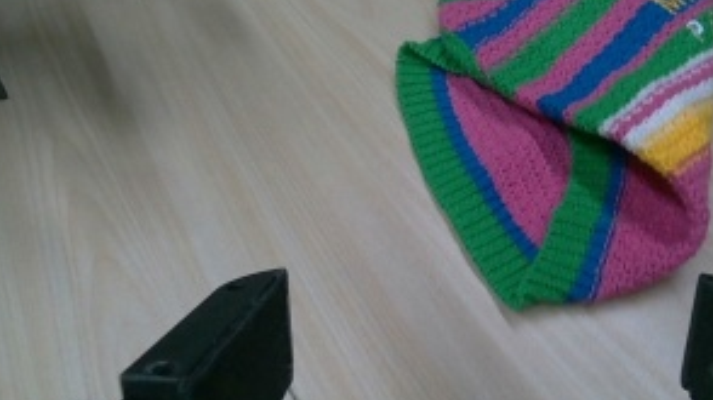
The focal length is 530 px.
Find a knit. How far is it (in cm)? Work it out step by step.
Position in the image: (556, 93)
Opposite edges: (411, 138), (709, 138)
Size in pixels = 709 - 411 = 298 px
Actual size ~ 12.0 cm
Distance from the camera = focal length * actual size / size in pixels = 530 * 12.0 / 298 = 21.3 cm
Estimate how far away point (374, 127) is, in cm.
24.5
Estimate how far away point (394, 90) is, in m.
0.254
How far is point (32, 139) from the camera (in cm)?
26.8
